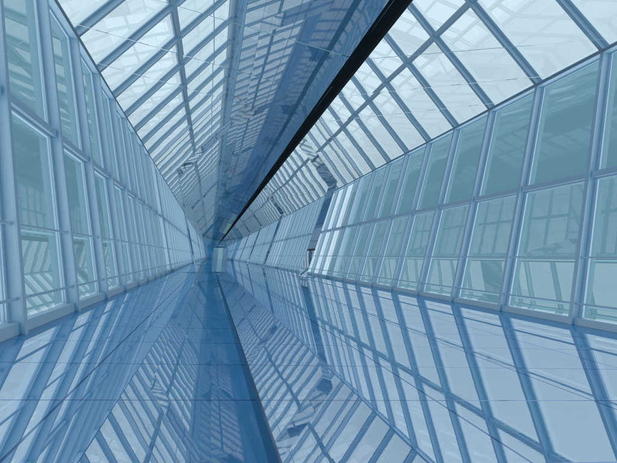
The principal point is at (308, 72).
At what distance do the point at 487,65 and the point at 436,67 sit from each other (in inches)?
41.3

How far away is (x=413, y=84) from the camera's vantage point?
30.9ft

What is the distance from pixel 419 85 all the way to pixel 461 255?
456cm

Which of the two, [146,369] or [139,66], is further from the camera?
[139,66]

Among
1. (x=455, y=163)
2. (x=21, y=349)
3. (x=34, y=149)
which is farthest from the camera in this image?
(x=455, y=163)

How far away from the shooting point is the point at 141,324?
5516mm

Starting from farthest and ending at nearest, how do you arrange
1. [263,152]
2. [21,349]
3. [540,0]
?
[263,152] → [540,0] → [21,349]

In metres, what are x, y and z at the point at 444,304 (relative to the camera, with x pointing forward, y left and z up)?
(10.14, -2.71, -4.61)

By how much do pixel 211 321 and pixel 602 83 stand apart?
7.46 metres

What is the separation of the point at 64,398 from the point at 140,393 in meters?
0.39

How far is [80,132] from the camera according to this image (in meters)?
8.99

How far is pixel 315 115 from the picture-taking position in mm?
11170

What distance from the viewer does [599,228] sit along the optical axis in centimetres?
3927

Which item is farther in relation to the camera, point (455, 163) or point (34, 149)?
point (455, 163)

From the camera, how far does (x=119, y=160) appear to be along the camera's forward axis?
42.0 feet

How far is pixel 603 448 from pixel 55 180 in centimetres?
656

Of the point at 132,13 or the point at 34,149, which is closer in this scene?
the point at 132,13

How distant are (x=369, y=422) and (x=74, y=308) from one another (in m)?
5.21

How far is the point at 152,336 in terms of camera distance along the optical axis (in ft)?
15.5

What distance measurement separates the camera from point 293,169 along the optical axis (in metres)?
18.0

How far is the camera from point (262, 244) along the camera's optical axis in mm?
58953

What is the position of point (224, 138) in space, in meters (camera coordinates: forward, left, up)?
(14.69, 2.42, -1.91)

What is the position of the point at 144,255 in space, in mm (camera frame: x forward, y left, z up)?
(13992, 4487, -5030)
